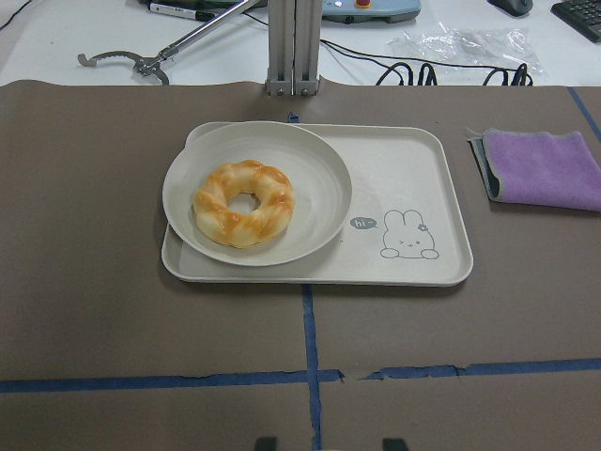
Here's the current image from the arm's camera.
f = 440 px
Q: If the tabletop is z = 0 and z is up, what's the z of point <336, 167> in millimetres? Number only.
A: 21
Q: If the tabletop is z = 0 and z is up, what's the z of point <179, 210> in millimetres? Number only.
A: 18
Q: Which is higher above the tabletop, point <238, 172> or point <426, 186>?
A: point <238, 172>
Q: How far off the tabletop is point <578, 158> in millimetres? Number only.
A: 18
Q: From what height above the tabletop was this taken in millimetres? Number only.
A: 375
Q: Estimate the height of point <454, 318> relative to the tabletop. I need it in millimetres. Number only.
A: 0
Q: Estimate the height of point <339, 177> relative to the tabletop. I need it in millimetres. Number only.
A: 18
